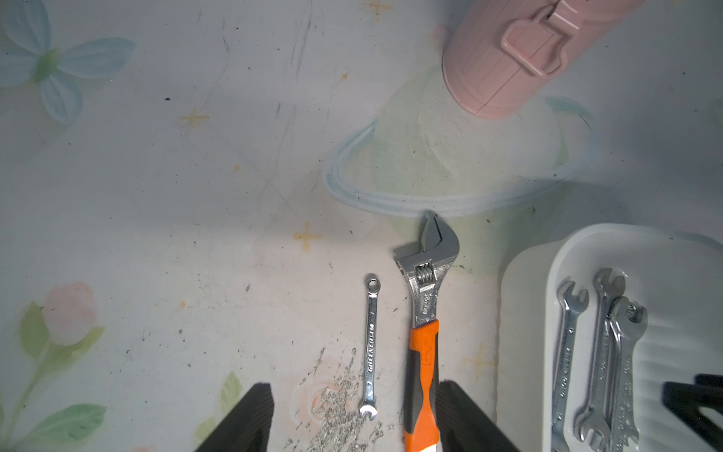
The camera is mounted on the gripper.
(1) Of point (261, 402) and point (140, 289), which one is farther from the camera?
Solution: Point (140, 289)
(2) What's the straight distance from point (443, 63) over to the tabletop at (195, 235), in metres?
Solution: 0.269 m
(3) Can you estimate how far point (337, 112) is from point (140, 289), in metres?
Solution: 0.219 m
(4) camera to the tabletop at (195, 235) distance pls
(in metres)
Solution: 0.214 m
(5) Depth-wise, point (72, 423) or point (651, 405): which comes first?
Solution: Point (72, 423)
